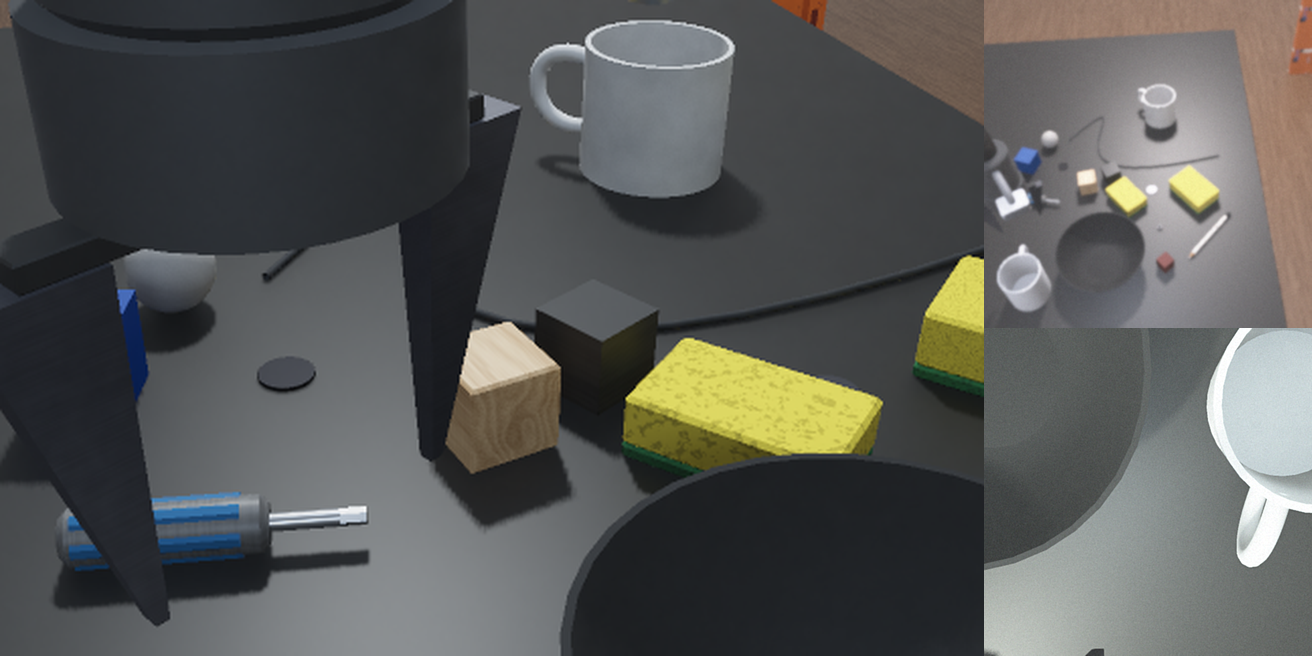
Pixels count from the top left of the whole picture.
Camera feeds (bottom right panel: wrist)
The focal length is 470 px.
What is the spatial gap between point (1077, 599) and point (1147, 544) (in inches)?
2.14

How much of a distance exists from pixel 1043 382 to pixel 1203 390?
0.283 ft

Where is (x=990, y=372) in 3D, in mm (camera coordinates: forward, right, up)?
(259, -84, 64)

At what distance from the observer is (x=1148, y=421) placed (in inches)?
10.22

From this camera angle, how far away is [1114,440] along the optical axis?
22.7cm

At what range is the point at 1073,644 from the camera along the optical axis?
287 mm

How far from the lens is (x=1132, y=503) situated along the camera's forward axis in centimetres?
26.9

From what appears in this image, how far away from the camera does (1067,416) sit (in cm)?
25.8

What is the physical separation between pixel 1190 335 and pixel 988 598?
0.191 metres

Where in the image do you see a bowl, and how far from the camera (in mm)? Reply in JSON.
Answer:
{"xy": [1015, 437], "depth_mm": 264}

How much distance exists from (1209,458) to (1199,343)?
0.204 ft

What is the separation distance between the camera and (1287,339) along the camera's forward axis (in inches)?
9.49

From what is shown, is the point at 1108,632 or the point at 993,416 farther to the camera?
the point at 1108,632

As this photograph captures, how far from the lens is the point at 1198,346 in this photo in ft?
0.821

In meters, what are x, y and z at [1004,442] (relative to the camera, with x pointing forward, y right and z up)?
(0.265, -0.078, 0.027)

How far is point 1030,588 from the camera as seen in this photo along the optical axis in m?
0.283
